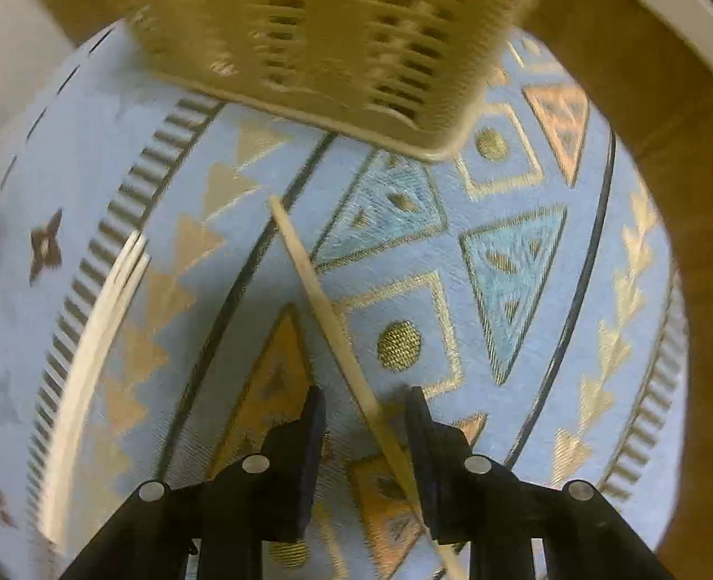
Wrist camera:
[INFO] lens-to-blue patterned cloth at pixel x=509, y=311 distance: 12.1 cm.
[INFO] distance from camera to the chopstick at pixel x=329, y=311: 12.0 cm.
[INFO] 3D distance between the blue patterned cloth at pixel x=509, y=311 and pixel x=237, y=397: 10.5 cm.
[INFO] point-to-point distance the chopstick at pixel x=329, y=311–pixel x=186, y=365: 5.7 cm.
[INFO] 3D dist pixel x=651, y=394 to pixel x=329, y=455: 15.3 cm.
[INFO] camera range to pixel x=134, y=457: 10.7 cm.
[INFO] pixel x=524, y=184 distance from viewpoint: 13.0 cm.
